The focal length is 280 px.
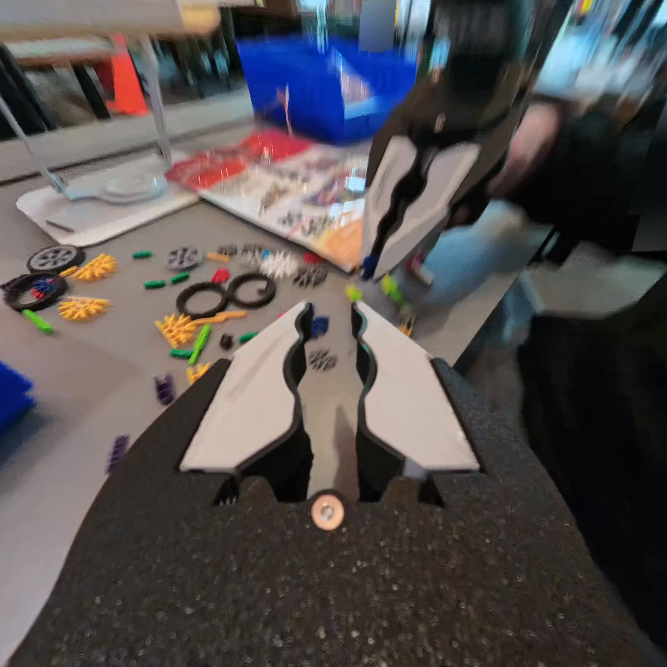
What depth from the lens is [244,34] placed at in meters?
2.247

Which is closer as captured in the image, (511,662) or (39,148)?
(511,662)

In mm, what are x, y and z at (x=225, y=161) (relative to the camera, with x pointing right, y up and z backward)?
(-162, 259, -422)

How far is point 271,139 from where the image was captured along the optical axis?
1.617 ft

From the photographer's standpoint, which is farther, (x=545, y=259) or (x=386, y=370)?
(x=545, y=259)

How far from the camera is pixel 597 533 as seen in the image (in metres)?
0.203

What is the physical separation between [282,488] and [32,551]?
0.131m

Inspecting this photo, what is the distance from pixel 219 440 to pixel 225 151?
1.719ft

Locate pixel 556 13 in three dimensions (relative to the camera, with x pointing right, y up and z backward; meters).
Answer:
(0.782, 1.122, -0.981)

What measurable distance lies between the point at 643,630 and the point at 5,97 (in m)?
1.751

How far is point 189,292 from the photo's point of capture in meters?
0.259

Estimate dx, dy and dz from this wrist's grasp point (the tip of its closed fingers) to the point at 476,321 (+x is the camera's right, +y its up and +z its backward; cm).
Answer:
(13.0, -0.5, -10.3)

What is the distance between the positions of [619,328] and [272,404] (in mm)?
328

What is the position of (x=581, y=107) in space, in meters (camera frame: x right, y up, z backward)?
(0.224, 0.204, -0.253)

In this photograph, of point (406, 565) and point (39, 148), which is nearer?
point (406, 565)

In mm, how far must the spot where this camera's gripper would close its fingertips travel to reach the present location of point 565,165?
276

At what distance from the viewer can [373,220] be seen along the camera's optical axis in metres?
0.195

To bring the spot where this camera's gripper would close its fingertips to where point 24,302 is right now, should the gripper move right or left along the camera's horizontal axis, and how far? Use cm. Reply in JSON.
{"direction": "left", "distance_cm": 27.5}

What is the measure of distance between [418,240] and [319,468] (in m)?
0.159

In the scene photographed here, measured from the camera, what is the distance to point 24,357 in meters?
0.216

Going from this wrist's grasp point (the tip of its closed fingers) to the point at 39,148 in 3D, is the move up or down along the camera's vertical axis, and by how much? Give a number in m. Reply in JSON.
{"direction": "up", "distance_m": 0.282}

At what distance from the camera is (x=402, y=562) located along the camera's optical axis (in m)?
0.045

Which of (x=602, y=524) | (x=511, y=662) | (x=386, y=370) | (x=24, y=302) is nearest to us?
(x=511, y=662)

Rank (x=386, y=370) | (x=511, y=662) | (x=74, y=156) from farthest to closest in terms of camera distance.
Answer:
(x=74, y=156) > (x=386, y=370) > (x=511, y=662)

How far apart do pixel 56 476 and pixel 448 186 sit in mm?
299

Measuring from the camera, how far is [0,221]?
32.2cm

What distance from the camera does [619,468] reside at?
0.199 metres
